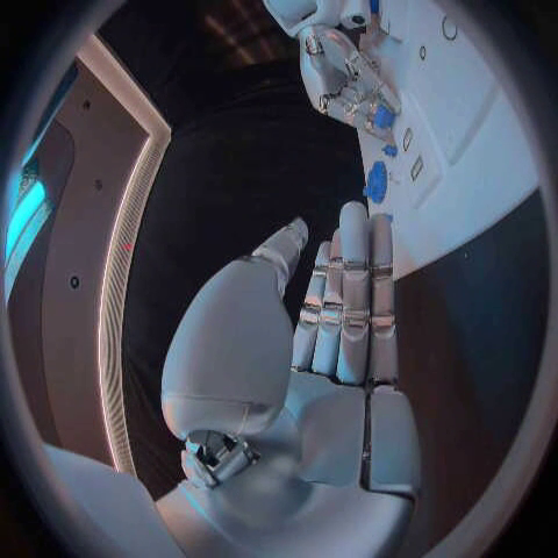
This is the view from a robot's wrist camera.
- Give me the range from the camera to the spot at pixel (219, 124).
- 36.2 inches
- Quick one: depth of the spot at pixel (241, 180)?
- 29.4 inches
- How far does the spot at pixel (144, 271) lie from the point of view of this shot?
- 33.5 inches
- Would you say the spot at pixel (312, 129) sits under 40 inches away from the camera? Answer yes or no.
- Yes
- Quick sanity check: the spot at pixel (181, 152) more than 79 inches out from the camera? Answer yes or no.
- No
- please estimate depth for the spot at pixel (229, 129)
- 34.1 inches
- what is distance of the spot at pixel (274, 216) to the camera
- 25.7 inches
